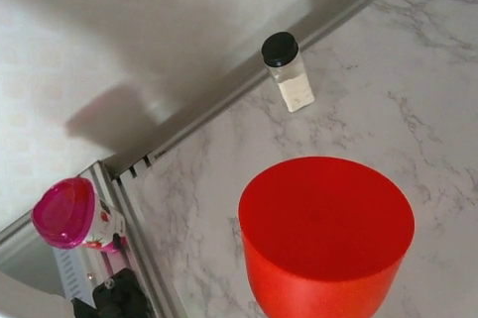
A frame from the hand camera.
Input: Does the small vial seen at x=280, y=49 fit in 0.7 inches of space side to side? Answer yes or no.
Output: No
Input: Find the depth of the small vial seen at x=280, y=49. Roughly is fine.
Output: 18 inches
